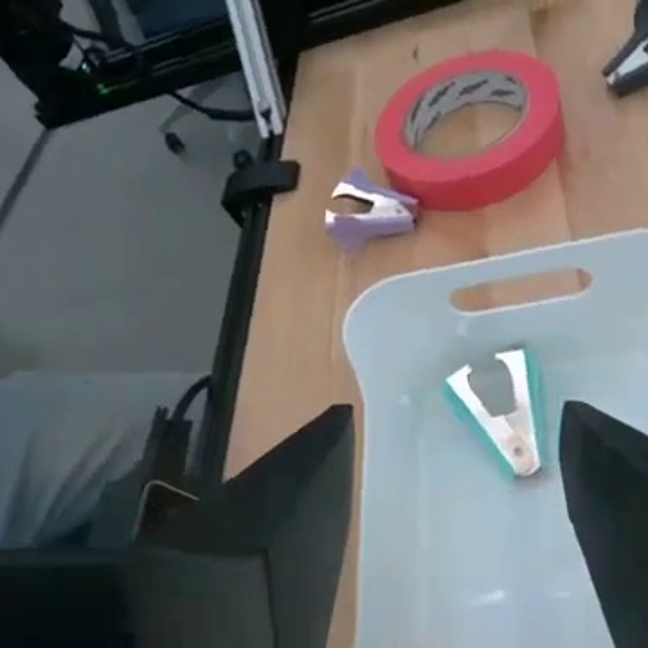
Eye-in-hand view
I need to know whether the teal staple remover is less than 20 centimeters from the hand's fingertips. (yes/no)
yes
